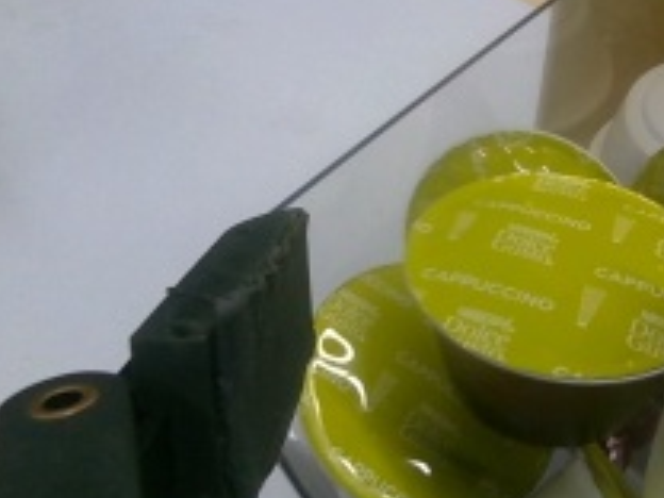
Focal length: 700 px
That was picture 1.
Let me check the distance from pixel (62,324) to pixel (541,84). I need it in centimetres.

21.4 centimeters

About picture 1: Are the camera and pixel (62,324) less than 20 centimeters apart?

no

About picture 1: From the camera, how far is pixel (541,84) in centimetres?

16.7 centimeters

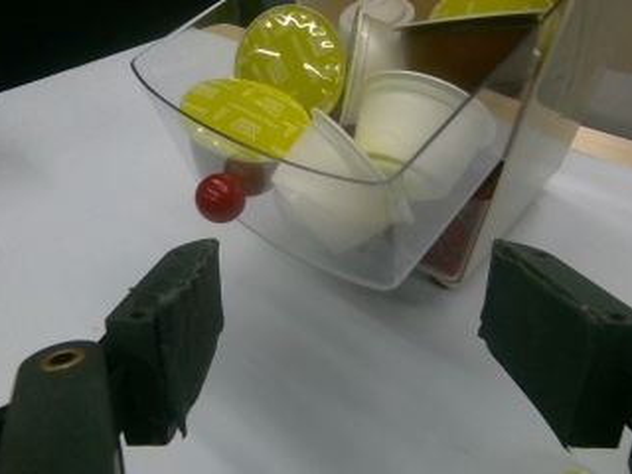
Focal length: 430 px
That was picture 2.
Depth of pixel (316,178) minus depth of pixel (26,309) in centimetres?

-12.0 centimeters

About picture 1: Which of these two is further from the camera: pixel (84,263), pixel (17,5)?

pixel (17,5)

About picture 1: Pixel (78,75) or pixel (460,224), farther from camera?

pixel (78,75)

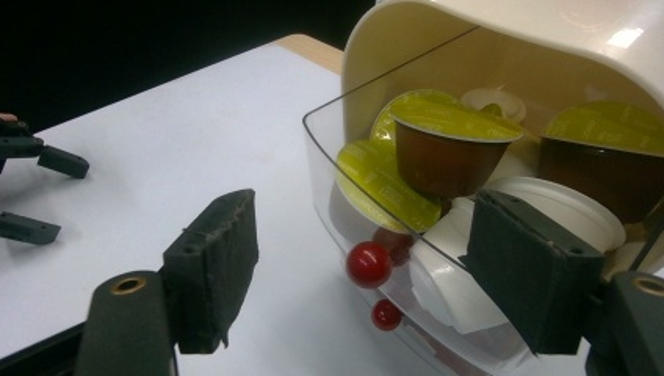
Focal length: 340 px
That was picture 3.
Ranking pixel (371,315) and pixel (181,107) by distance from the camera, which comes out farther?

pixel (181,107)

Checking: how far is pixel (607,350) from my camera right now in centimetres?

6.3 centimeters

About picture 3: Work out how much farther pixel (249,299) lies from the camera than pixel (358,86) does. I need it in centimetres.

9.8 centimeters

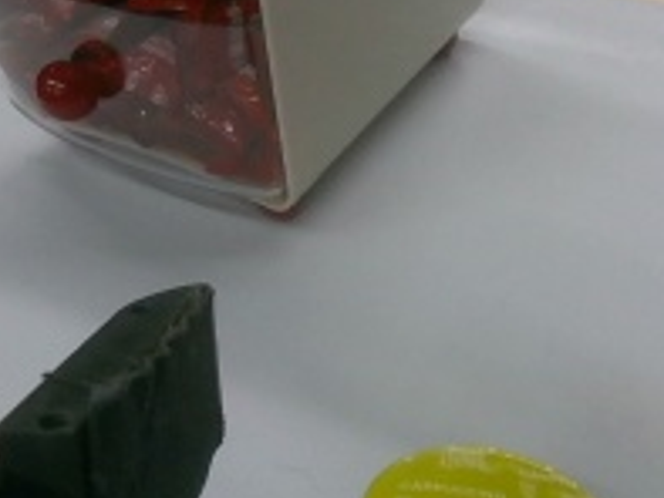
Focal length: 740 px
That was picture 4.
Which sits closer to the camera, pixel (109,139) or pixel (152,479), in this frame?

pixel (152,479)

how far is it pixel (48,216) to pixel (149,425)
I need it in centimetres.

21.3 centimeters

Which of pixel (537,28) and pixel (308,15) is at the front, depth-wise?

pixel (308,15)

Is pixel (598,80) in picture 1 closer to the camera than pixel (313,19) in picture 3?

yes

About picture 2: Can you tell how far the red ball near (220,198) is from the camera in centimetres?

14.4 centimeters

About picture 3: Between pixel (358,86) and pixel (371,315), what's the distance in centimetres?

12.7 centimeters

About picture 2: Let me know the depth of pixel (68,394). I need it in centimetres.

5.6 centimeters

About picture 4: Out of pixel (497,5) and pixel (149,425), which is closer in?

pixel (149,425)

